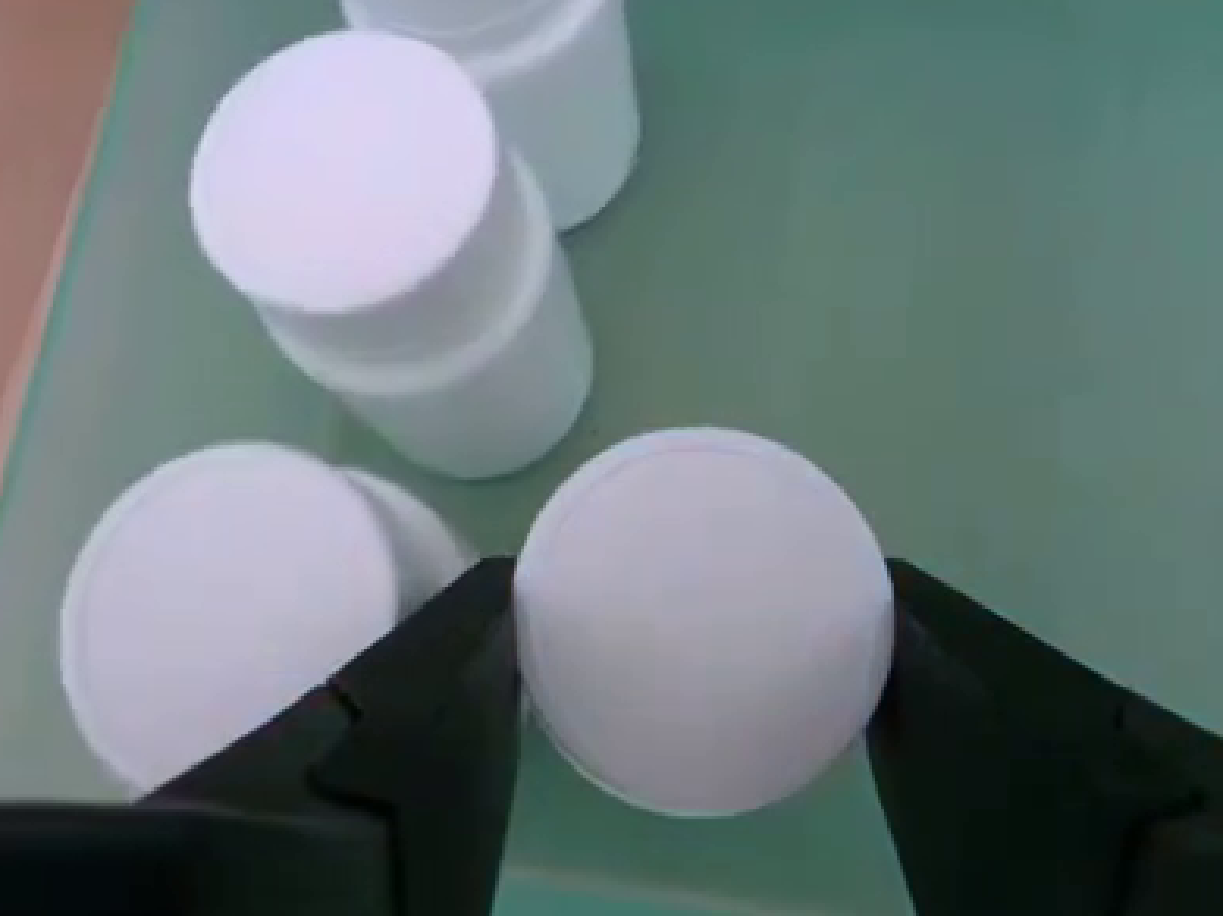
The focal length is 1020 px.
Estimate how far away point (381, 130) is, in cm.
11.5
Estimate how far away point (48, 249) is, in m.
0.200
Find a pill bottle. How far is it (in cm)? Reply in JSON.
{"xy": [704, 619], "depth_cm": 9.3}
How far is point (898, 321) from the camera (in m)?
0.173
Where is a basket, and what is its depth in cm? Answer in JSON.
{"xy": [1183, 268], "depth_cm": 17.0}
